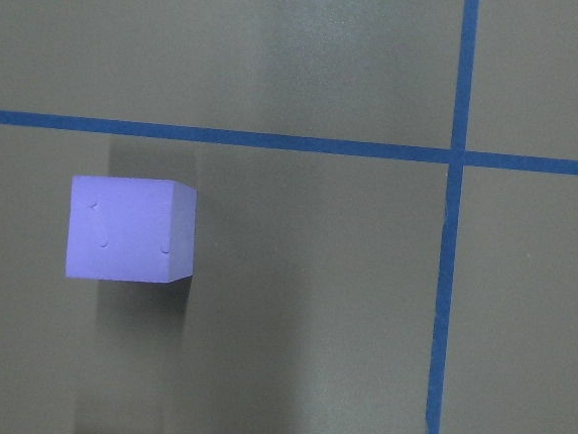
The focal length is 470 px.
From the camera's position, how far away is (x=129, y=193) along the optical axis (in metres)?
0.272

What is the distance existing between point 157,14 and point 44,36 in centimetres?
8.6

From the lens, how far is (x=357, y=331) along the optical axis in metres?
0.325

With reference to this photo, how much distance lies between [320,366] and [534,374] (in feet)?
0.479

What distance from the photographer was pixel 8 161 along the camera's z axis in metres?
0.336

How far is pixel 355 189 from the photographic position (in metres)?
0.329

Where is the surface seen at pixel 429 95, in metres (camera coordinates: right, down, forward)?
(0.098, -0.086, 0.329)

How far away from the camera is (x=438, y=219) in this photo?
0.326m

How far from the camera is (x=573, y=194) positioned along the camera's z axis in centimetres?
32.4

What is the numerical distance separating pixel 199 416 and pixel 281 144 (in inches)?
7.88

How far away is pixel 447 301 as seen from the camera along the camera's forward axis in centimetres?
32.4

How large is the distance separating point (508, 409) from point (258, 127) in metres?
0.261

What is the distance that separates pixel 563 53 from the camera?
0.327 m

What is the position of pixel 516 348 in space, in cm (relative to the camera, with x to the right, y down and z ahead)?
(15.6, 9.0, 32.2)

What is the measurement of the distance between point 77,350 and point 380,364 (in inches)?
8.48

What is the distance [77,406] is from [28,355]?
51 mm

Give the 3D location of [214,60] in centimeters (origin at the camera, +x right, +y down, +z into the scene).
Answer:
(-5.4, -11.3, 33.4)

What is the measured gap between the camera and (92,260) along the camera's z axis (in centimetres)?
27.1
